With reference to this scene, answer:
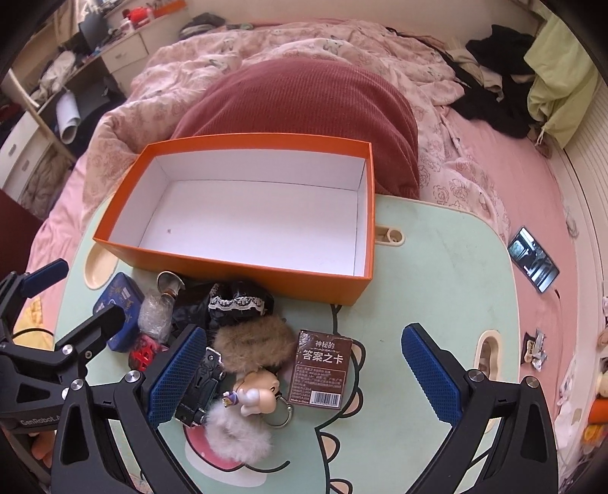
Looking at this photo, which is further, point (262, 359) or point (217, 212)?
point (217, 212)

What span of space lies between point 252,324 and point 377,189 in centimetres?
18.1

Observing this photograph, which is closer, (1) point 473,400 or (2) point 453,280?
(1) point 473,400

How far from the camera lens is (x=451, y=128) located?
1.466ft

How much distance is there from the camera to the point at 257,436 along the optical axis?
0.126 metres

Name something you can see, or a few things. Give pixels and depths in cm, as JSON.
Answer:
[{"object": "brown fur pom", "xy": [253, 344], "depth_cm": 14.2}, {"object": "brown card box", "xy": [321, 369], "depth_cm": 15.3}, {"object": "white fur pom", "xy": [239, 433], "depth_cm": 12.5}, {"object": "lap table", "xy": [437, 265], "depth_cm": 20.2}, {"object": "orange box", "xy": [243, 265], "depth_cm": 13.3}, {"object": "small figurine keychain", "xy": [260, 393], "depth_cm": 13.1}]

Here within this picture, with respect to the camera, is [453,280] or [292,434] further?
[453,280]

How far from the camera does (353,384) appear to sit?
0.538 feet

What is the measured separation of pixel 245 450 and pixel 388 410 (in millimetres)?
115

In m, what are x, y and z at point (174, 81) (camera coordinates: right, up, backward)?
(-0.371, 0.510, -0.452)

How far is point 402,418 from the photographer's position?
0.148 meters

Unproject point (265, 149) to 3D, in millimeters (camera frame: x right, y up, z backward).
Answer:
(-37, 102, -202)

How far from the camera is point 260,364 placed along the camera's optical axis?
14.2 centimetres

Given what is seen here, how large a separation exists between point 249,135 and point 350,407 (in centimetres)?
24.7

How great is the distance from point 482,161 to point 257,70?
1.762 feet

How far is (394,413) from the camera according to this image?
0.151m

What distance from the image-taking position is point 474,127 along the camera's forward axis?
0.476 metres

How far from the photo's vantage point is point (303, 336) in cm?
16.3
